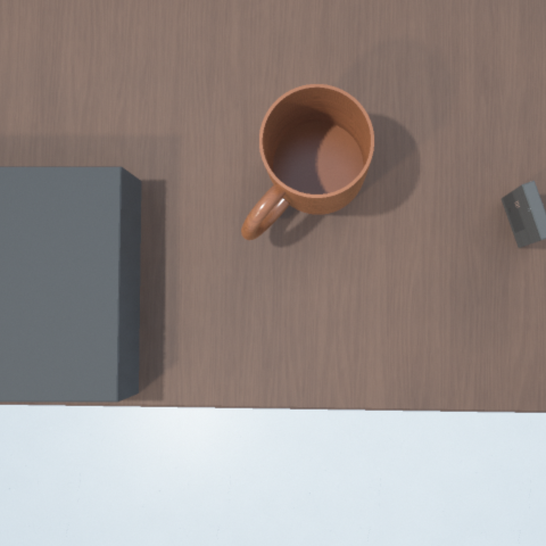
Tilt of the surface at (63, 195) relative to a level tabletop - 0 deg
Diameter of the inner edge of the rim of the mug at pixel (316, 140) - 69 millimeters
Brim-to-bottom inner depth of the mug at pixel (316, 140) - 84 millimeters
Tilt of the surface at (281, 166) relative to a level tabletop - 0 deg
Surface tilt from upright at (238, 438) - 90 deg
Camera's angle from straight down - 5 deg
